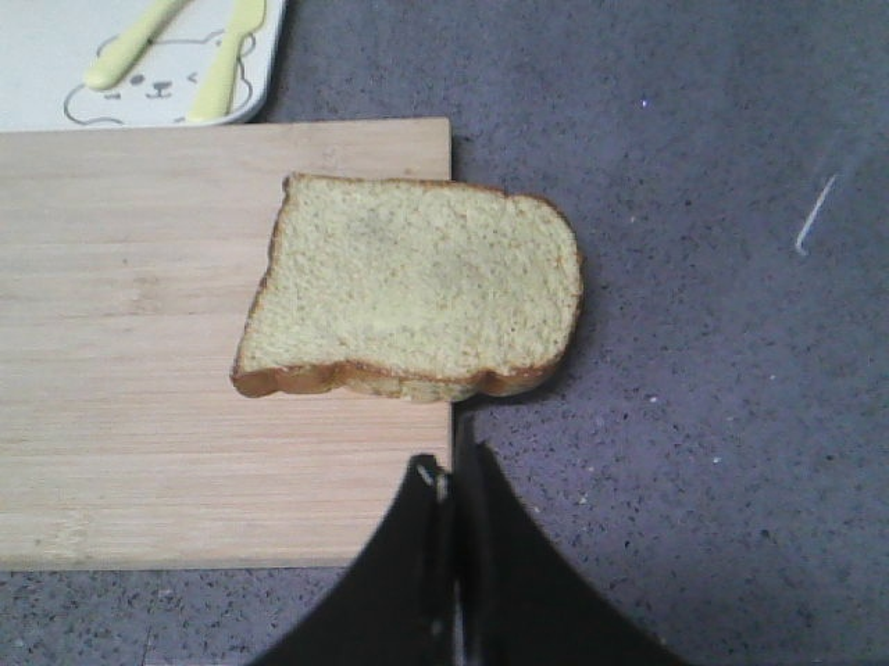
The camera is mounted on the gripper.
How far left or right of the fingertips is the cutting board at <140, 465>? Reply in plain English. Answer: My estimate is 12.4 centimeters left.
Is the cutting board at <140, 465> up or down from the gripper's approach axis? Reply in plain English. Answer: It's down in the gripper's frame.
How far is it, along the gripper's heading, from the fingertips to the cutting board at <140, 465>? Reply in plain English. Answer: 13.9 centimeters more.
